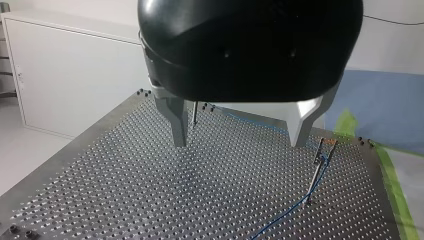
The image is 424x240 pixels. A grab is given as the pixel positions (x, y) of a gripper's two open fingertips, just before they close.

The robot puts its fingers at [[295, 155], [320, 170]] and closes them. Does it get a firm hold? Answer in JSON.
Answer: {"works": false, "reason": "misses"}

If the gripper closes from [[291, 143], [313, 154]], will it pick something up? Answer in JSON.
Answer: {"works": false, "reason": "finger_hits_object"}

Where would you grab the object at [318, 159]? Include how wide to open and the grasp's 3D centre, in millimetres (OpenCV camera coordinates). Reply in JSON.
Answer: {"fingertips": [[309, 153], [327, 162]], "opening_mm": 39, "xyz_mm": [214, 60, 633]}

